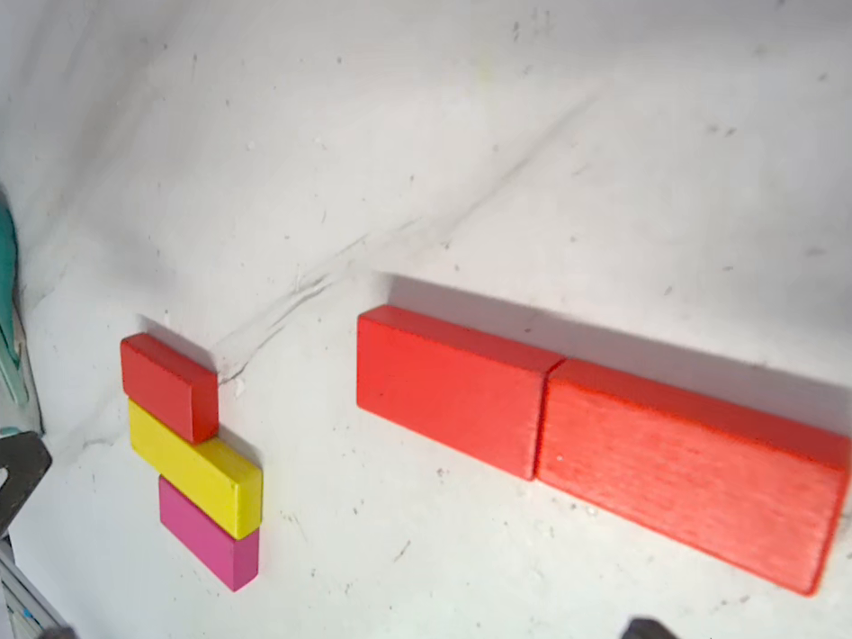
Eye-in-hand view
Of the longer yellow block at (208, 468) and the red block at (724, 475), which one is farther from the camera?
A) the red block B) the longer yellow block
B
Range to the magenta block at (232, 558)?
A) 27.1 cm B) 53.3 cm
A
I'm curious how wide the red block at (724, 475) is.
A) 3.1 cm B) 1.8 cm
A
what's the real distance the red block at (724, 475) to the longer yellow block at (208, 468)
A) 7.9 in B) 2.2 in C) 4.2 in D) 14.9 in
A
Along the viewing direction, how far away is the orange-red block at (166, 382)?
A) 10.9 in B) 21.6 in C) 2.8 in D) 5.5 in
A
